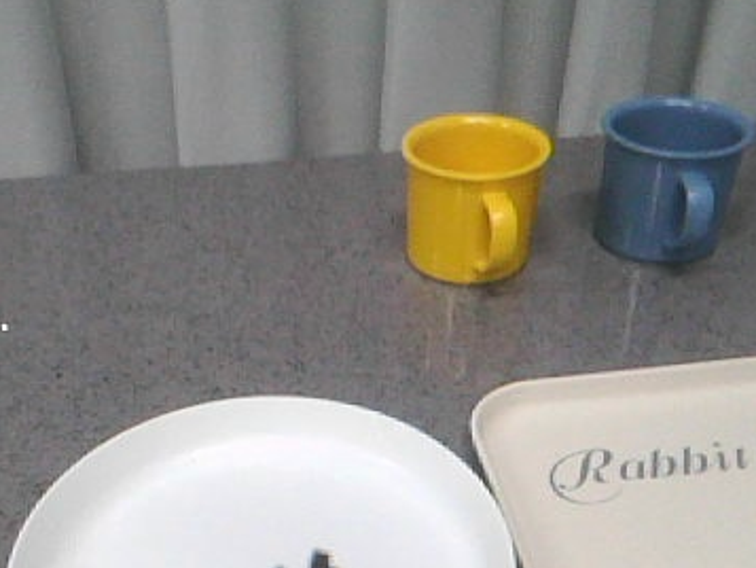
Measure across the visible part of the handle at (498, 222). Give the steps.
Physical size ≈ 3.8 cm
Opposite edges: (494, 269), (501, 193)
Apparent size = √((501 - 494)² + (269 - 193)²) = 76 px
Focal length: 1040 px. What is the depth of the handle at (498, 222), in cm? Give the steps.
Depth = focal length × physical size / apparent size = 1040 × 3.8 / 76 = 52.0 cm
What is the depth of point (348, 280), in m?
0.57
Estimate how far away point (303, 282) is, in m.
0.57
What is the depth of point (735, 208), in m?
0.61
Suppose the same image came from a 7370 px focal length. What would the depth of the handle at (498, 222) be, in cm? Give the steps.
Depth = focal length × physical size / apparent size = 7370 × 3.8 / 76 = 368.5 cm
